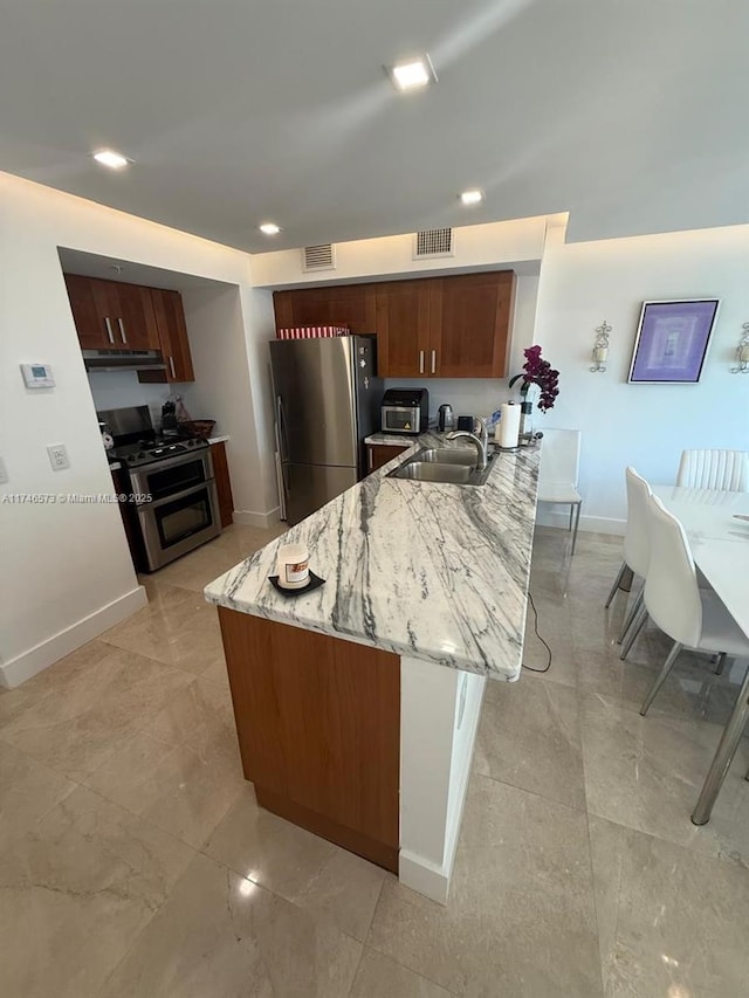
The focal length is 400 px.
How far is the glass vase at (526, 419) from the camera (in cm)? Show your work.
Edge pixels: (525, 400), (524, 444)
Physical span ≈ 34.7 cm
Span in pixels = √((525 − 524)² + (444 − 400)²) = 44 px
Depth = focal length × physical span / span in pixels = 400 × 34.7 / 44 = 315.5 cm
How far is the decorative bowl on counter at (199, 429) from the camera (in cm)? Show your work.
Edge pixels: (177, 429), (214, 429)
Physical span ≈ 33.3 cm
Span in pixels = 214 − 177 = 37 px
Depth = focal length × physical span / span in pixels = 400 × 33.3 / 37 = 360.0 cm
